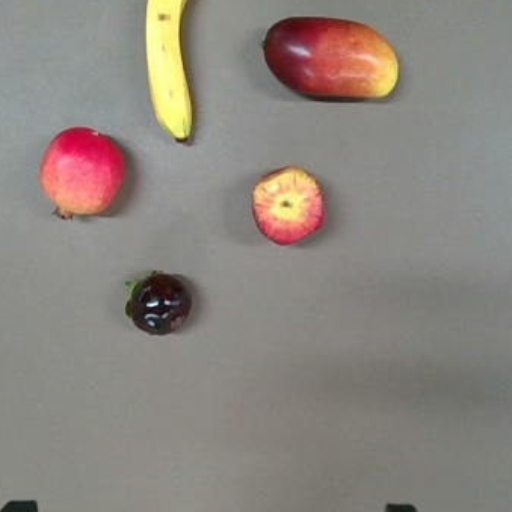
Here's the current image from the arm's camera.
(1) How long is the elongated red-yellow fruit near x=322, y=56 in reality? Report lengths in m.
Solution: 0.115 m
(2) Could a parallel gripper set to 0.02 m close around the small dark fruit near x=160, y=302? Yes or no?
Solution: no
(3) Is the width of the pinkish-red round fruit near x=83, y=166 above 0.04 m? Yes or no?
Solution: yes
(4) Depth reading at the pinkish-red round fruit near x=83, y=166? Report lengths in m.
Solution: 0.515 m
